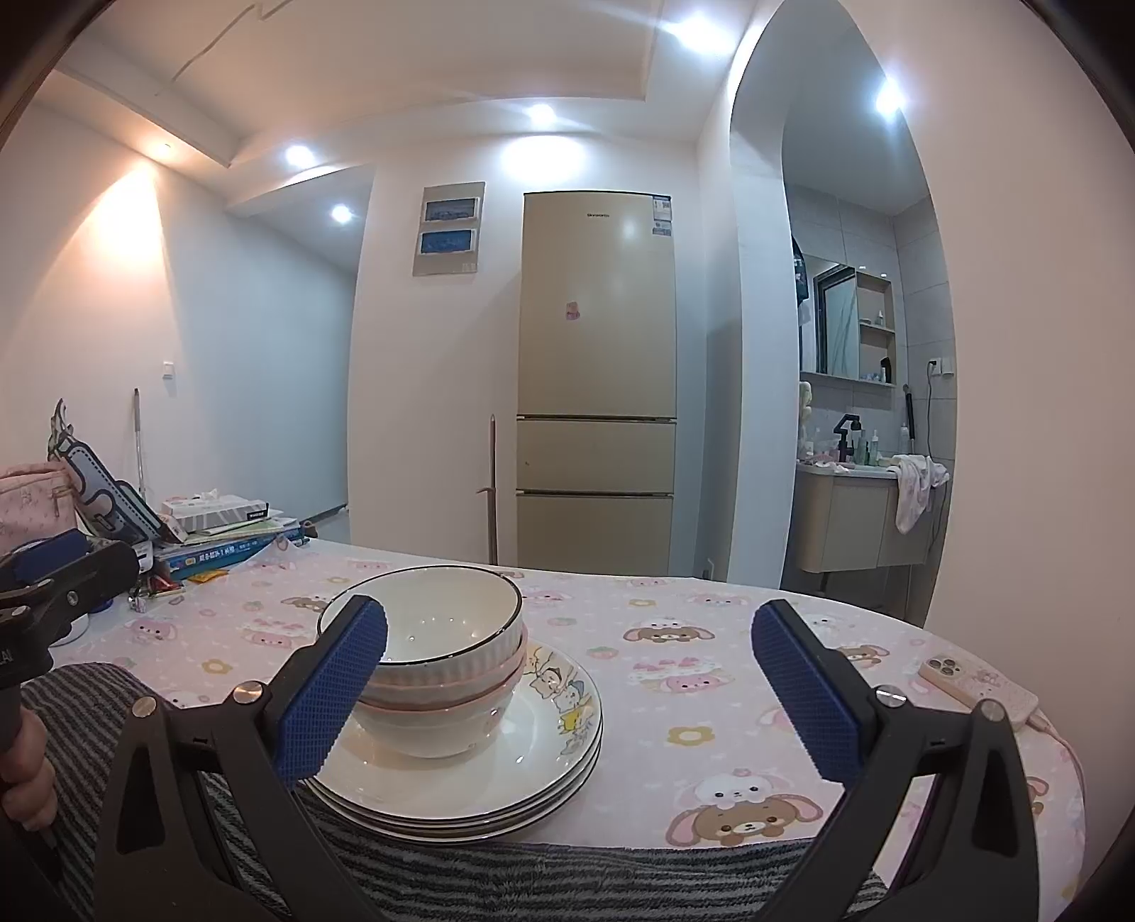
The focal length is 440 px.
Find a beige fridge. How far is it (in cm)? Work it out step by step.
Location: (596, 420)
Edge pixels: (518, 381), (674, 384)
Span in pixels = √((674 − 518)² + (384 − 381)²) = 156 px
Actual span ≈ 51.5 cm
Depth = focal length × actual span / span in pixels = 440 × 51.5 / 156 = 145.3 cm
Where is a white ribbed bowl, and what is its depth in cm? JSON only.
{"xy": [455, 622], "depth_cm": 25.6}
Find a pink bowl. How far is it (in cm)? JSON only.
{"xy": [447, 693], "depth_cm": 17.9}
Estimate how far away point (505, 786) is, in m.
0.210
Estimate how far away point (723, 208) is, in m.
1.500
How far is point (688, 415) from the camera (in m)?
1.916
